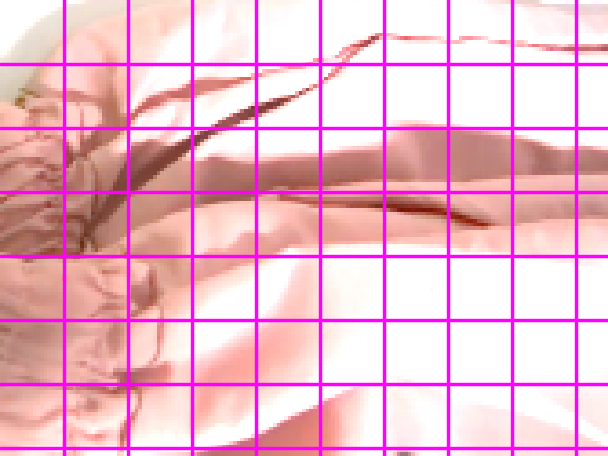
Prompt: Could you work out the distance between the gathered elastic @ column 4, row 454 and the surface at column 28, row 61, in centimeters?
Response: 10.2 cm

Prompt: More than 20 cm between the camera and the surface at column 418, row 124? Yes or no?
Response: Yes

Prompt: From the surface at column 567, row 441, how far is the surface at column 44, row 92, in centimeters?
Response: 21.5 cm

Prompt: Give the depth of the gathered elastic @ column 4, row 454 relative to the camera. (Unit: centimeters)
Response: 14.0 cm

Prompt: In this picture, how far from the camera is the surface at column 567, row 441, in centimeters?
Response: 27.5 cm

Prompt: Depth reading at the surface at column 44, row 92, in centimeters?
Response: 16.6 cm

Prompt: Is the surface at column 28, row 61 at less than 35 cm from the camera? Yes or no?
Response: Yes

